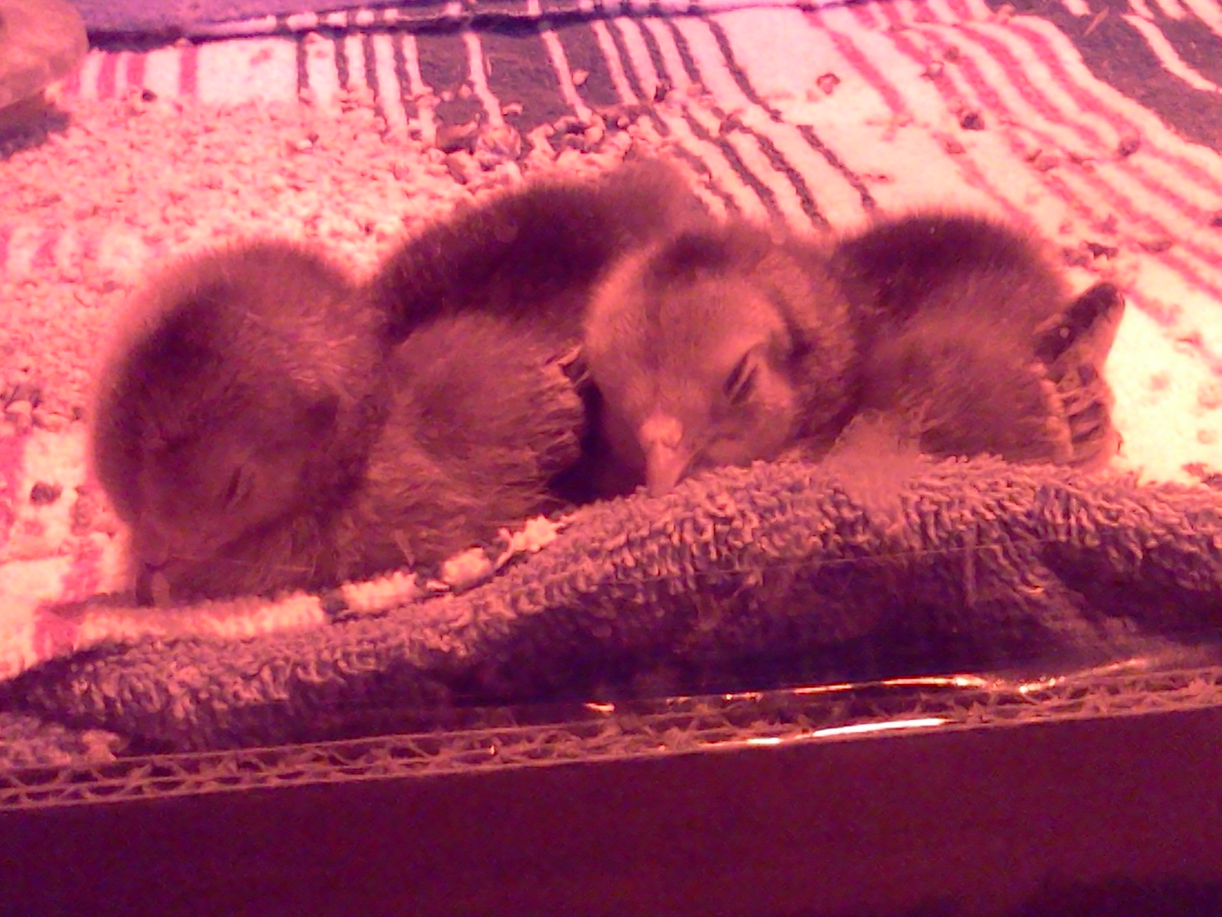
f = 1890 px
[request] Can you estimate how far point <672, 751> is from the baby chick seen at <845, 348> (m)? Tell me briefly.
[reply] roughly 0.069 m
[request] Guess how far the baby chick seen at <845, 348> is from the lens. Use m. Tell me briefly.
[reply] The depth is 0.273 m.
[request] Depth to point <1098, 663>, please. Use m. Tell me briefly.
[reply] Looks like 0.242 m.
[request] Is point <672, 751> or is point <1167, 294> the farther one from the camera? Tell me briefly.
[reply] Point <1167, 294> is the farther one.
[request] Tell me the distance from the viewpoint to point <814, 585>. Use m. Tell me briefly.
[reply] Around 0.237 m.
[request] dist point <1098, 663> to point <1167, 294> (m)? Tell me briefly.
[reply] Looks like 0.110 m.
